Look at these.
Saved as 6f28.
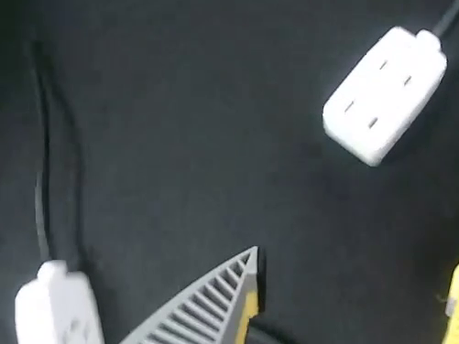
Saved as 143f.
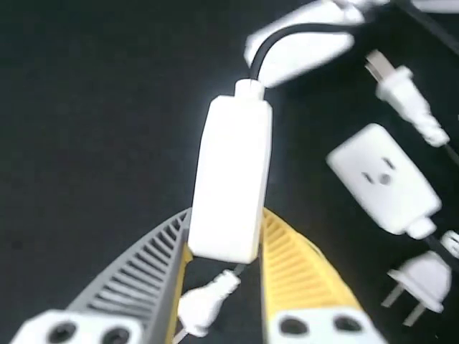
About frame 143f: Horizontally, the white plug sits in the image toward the right.
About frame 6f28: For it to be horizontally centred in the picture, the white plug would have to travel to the left.
